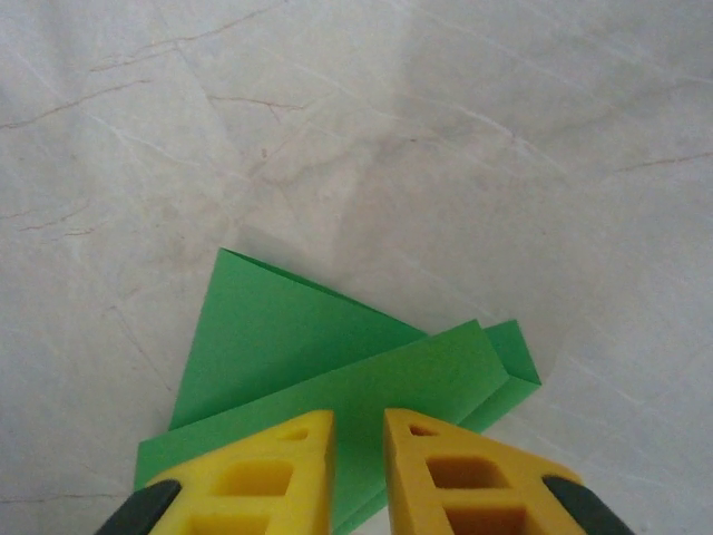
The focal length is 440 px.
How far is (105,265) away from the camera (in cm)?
12.8

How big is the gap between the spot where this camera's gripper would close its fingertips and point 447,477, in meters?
0.025

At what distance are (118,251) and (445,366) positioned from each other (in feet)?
0.324

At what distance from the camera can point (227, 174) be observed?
0.113 m

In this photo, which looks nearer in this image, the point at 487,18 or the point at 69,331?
the point at 487,18

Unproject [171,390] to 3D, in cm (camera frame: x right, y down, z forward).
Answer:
(-5.3, 3.5, 12.7)

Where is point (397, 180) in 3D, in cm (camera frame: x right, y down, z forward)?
(1.0, -2.0, 10.0)

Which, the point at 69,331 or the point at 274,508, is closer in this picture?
the point at 274,508

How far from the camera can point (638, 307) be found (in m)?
0.089

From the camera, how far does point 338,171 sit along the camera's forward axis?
104 mm

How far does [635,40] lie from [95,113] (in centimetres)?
13.3

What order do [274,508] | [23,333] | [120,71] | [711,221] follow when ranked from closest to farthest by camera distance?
[274,508] → [711,221] → [120,71] → [23,333]

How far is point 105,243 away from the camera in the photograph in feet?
0.418

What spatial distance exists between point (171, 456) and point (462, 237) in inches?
3.63

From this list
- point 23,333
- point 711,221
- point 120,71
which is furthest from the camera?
point 23,333

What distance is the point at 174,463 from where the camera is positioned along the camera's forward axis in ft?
0.369

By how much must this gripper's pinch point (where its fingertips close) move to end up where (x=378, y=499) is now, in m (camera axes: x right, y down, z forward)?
(0.005, 0.020, 0.012)

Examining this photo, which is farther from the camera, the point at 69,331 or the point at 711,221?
the point at 69,331

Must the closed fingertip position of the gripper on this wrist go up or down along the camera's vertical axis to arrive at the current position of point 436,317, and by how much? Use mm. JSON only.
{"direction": "up", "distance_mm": 24}

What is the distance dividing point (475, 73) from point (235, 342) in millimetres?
83

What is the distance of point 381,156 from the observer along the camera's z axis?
10.0 cm

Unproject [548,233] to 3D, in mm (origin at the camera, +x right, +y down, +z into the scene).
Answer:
(42, -7, 92)

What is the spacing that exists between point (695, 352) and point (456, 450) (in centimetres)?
5.5

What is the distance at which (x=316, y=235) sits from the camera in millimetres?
107

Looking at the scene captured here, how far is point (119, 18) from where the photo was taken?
11.7 cm

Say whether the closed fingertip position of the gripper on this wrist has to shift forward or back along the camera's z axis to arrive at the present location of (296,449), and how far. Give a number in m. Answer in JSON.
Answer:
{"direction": "back", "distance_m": 0.020}

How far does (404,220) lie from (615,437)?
65 millimetres
